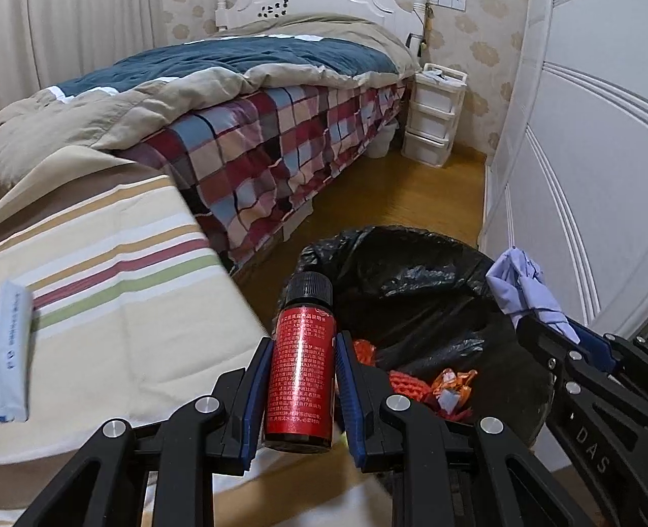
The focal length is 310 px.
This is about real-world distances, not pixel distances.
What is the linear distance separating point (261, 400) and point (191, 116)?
511mm

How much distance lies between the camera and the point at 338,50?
3.170 feet

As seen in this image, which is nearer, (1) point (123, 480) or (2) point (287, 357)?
(1) point (123, 480)

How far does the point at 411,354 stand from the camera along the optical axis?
34.1cm

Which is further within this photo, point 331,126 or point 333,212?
point 333,212

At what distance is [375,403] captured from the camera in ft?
0.26

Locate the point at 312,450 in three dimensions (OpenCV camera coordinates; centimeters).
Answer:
(-0.3, 6.4, 9.3)

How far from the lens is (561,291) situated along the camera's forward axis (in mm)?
383

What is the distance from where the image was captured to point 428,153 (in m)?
1.67

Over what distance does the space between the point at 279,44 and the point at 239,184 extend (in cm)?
83.1

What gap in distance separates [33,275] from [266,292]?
81.8 centimetres

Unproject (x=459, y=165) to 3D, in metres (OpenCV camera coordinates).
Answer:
(0.869, -0.616, 1.783)

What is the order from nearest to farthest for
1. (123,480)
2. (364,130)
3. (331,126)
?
(123,480)
(331,126)
(364,130)

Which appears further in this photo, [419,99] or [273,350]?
[419,99]

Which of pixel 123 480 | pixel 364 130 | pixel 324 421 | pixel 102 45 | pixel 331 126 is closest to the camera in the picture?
pixel 123 480

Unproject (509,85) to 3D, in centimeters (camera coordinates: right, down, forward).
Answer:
(116.8, -109.5, 145.1)

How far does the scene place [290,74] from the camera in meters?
0.60

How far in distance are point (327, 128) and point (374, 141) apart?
0.81 m

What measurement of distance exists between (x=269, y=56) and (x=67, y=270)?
2.018 ft

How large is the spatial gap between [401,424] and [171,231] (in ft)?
0.69

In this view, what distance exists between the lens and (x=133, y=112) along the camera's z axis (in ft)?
1.15

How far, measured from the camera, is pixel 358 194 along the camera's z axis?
1.44 metres

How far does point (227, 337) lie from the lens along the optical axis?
159mm
